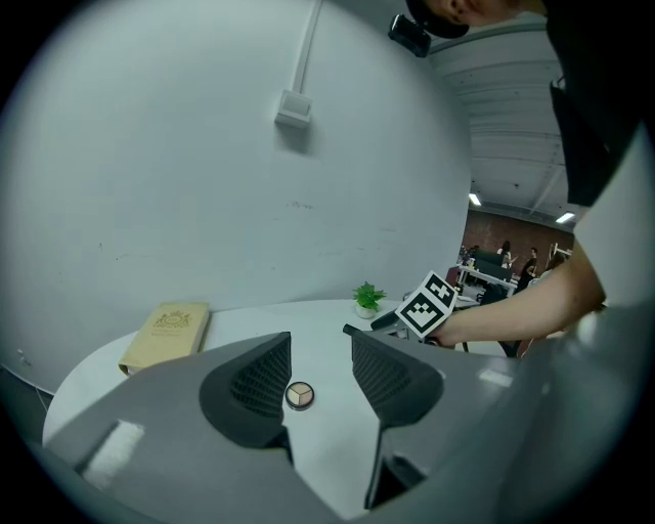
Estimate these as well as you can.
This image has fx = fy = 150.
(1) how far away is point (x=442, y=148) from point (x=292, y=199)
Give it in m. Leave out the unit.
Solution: 1.127
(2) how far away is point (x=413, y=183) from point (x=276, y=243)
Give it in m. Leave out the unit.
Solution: 0.727
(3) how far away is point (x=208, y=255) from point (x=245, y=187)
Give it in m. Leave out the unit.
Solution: 0.202
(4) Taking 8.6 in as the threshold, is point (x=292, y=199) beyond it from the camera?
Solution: yes
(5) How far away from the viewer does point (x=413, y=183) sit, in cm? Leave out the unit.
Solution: 67.4
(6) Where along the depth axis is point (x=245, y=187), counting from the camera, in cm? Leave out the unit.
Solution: 34.9
